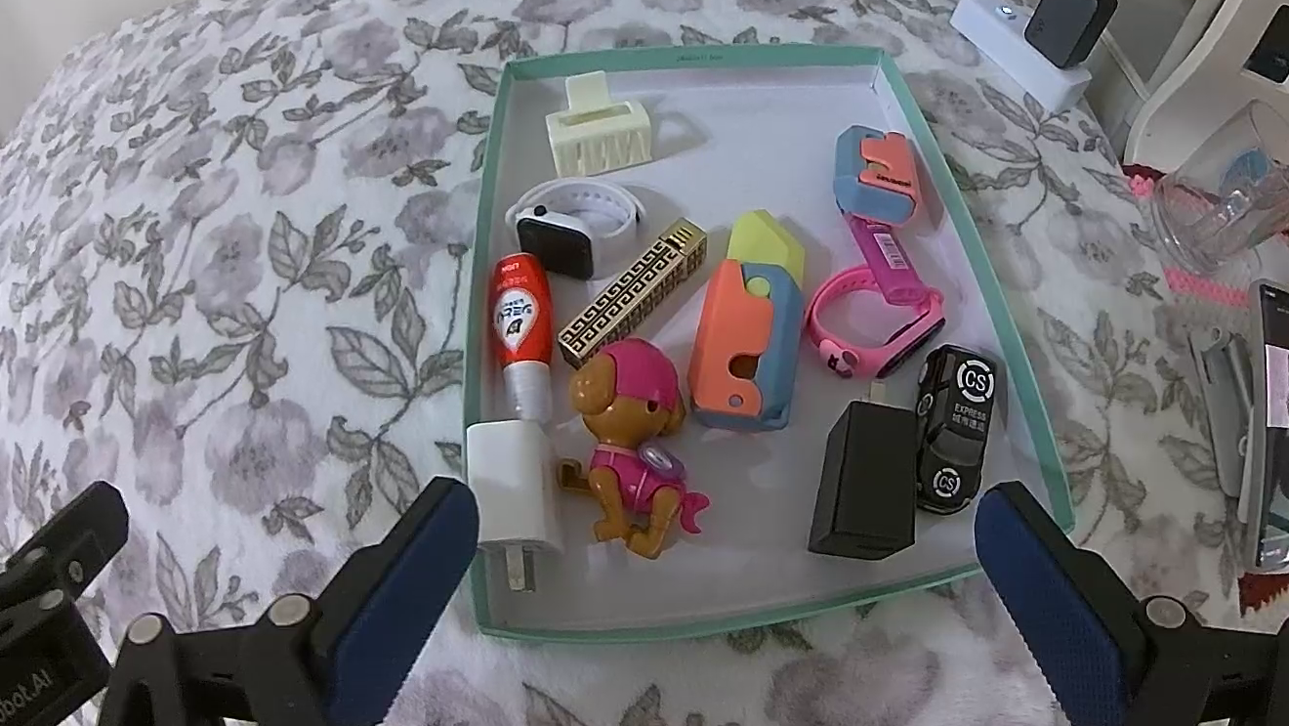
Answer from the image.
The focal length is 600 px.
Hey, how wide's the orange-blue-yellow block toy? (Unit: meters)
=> Maybe 0.040 m.
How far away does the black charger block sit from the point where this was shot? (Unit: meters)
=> Maybe 0.192 m.
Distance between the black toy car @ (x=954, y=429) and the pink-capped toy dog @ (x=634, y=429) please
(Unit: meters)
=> The distance is about 0.119 m.
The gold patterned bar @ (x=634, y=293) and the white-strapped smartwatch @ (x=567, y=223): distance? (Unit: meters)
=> roughly 0.041 m
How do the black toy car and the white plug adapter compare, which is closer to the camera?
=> The white plug adapter, I think.
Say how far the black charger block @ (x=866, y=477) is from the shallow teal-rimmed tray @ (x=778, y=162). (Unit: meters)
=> They're about 0.178 m apart.
